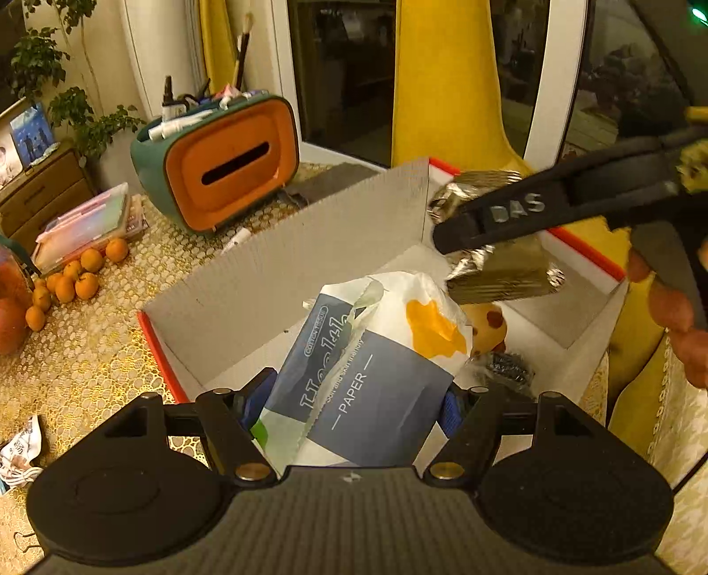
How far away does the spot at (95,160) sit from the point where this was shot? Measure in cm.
About 105.8 cm from the camera.
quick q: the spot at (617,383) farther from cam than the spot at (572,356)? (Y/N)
Y.
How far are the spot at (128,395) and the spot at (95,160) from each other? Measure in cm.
Approximately 140.8 cm.
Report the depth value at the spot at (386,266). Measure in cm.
About 34.3 cm.
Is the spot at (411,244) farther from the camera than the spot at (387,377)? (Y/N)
Y.
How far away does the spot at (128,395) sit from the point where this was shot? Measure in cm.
Approximately 25.4 cm.
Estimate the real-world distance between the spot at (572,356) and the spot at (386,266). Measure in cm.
20.4 cm
